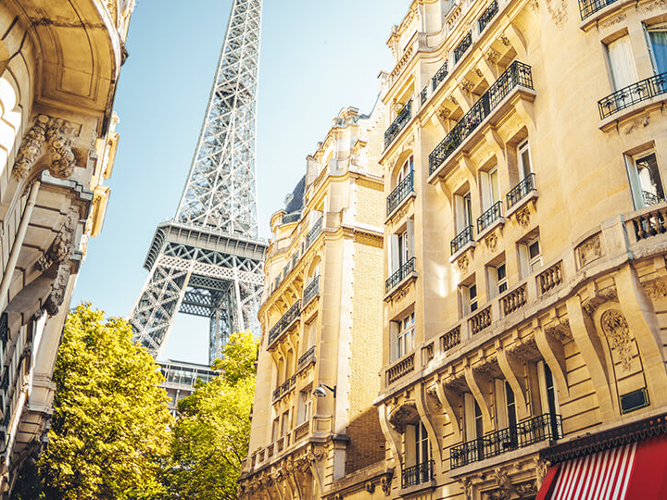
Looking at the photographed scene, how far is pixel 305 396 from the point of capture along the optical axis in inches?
1301

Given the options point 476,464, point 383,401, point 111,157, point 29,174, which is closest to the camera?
point 29,174

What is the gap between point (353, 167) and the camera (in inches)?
1377

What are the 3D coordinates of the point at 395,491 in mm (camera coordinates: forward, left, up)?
(20509, -1968, -7653)

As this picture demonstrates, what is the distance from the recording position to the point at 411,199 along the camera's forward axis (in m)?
23.8

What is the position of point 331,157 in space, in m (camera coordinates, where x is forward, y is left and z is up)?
(38.78, 0.10, 5.49)

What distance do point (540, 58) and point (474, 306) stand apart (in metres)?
7.66

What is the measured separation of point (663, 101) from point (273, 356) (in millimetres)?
29237

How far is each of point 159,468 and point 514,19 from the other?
29.4 m

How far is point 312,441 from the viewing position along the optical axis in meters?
28.4

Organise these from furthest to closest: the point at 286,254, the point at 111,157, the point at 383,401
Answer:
the point at 286,254, the point at 111,157, the point at 383,401

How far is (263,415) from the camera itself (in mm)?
38123

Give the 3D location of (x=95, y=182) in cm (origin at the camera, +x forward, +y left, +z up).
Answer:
(2569, 912, 259)

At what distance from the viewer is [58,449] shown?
30484 mm

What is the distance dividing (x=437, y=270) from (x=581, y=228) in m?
7.26

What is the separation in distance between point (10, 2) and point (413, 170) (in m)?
16.7

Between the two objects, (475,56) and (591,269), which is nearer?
(591,269)

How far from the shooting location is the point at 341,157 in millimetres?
36734

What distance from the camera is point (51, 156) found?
1248cm

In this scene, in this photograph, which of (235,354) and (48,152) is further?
(235,354)

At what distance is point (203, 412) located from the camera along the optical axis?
42665mm

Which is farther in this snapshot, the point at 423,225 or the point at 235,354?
the point at 235,354

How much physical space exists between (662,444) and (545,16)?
1274cm
